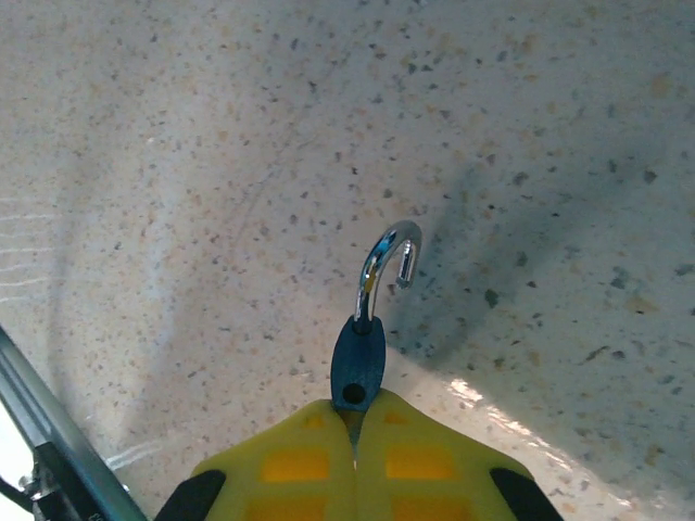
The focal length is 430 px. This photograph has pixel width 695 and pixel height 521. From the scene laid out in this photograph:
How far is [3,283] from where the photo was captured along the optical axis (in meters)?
0.326

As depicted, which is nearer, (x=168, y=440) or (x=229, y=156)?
(x=229, y=156)

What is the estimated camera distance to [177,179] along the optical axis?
174 mm

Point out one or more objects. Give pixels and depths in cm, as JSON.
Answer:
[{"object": "counter", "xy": [163, 130], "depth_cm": 17.6}, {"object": "padlock", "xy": [358, 364], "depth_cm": 9.1}]

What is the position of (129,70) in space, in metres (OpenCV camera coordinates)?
(-0.097, -0.086, 0.186)

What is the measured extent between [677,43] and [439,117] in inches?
1.87

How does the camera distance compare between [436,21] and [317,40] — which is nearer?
[436,21]

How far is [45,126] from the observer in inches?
9.72

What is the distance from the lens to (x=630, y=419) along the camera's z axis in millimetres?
89

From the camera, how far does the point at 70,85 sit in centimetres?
22.2

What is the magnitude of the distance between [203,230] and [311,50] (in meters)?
0.080

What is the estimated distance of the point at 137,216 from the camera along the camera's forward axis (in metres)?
0.196

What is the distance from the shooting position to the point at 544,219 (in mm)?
94

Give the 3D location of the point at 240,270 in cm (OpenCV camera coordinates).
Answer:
(-4.0, 0.2, 15.7)

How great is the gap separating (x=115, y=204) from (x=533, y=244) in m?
0.193

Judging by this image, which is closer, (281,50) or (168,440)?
(281,50)

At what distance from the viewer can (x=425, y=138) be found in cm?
10.9

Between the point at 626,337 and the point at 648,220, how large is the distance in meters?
0.024
